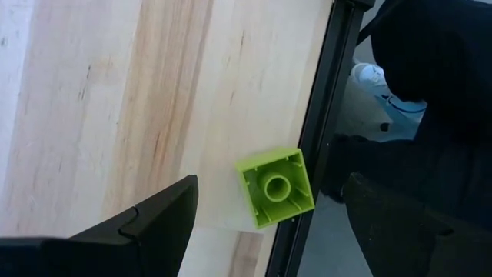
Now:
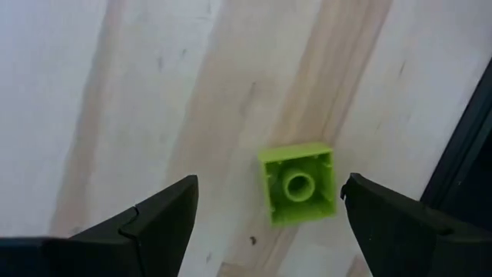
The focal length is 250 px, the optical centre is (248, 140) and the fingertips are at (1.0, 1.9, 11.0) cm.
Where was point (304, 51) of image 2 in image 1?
[137, 30]
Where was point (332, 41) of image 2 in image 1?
[165, 18]
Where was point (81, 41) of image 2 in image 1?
out of view
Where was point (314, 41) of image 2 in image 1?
[145, 20]
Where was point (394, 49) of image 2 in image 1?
[231, 18]
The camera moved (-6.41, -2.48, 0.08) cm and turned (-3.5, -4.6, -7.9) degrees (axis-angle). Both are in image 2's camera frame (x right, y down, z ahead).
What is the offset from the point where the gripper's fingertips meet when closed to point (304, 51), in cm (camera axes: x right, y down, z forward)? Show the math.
Match in image 1: (137, 30)
Lens distortion: small
Corrected for the turn = (137, 30) rotated by (3.5, 4.6, 7.9) degrees = (174, 2)
Disparity in x = 174 - 304 = -130 px
Pixels from centre = 174 - 248 = -74 px
Depth = (focal length * move right - pixels from centre * move ahead) / disparity = (250 * (-6.41) - (-74) * 0.08) / (-130) = (-1602.5 - (-5.92)) / (-130) = -1596.58 / (-130) = 12.3 cm
Right of the camera = (x - centre x) * depth / focal length = (304 - 248) * 12.3 / 250 = 2.8 cm
Down from the camera = (y - centre y) * depth / focal length = (51 - 140) * 12.3 / 250 = -4.4 cm
From the fingertips = (right, down, depth) - fingertips = (2.8, -4.4, 12.3) - (1.0, 1.9, 11.0) = (1.8, -6.3, 1.3) cm
Between the fingers? no
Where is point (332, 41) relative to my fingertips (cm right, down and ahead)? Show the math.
Match in image 1: (165, 18)
Lens distortion: small
Corrected for the turn = (165, 18) rotated by (3.5, 4.6, 7.9) degrees = (203, -8)
Disparity in x = 203 - 332 = -129 px
Pixels from centre = 203 - 248 = -45 px
Depth = (focal length * move right - pixels from centre * move ahead) / disparity = (250 * (-6.41) - (-45) * 0.08) / (-129) = (-1602.5 - (-3.6)) / (-129) = -1598.9 / (-129) = 12.4 cm
Right of the camera = (x - centre x) * depth / focal length = (332 - 248) * 12.4 / 250 = 4.2 cm
Down from the camera = (y - centre y) * depth / focal length = (41 - 140) * 12.4 / 250 = -4.9 cm
From the fingertips = (right, down, depth) - fingertips = (4.2, -4.9, 12.4) - (1.0, 1.9, 11.0) = (3.2, -6.8, 1.4) cm
Between the fingers? no
